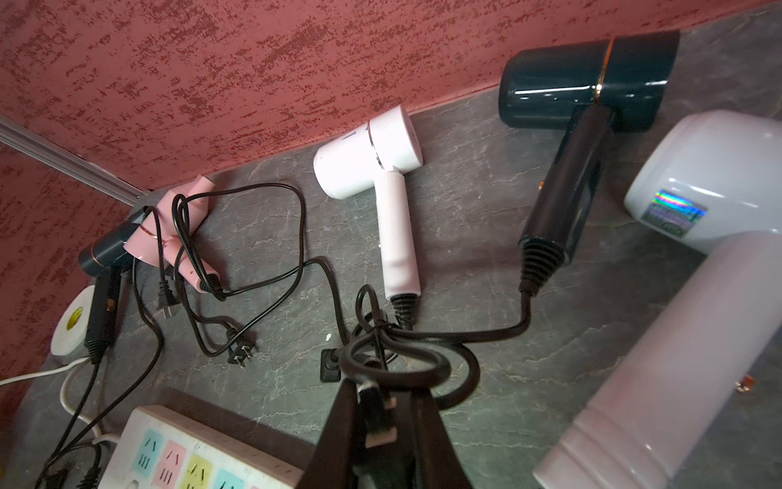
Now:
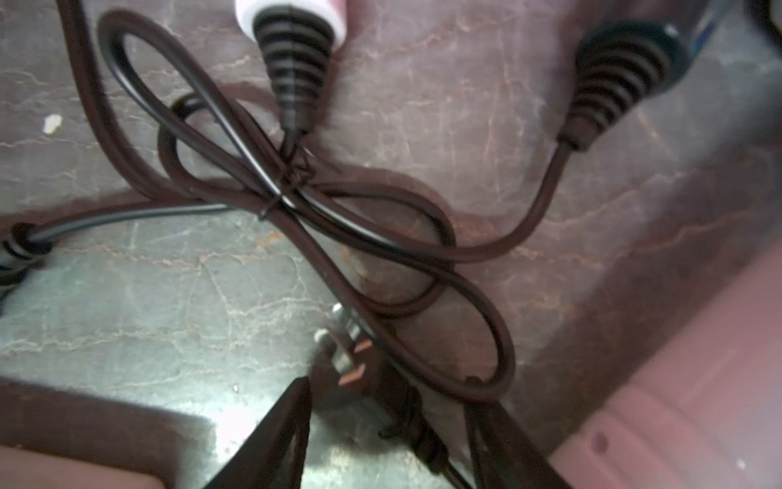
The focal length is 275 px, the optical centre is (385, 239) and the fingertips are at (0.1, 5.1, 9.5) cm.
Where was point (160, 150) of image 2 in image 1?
[355, 332]
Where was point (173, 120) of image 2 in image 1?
[363, 321]
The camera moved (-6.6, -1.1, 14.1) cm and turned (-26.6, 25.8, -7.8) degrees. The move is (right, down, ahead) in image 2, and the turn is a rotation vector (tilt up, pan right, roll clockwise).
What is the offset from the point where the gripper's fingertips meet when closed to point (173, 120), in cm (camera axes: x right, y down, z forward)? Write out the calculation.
In image 1: (363, 321)
Lens distortion: small, but non-square pixels can throw off triangulation
Depth by eye ≈ 8.6 cm
Right of the camera ≈ -6.7 cm
Down from the camera ≈ -3.5 cm
Offset = (right, down, depth) - fingertips = (-6.7, -3.5, 8.6) - (0.1, 5.1, 9.5) = (-6.8, -8.6, -0.9) cm
Between the fingers? no
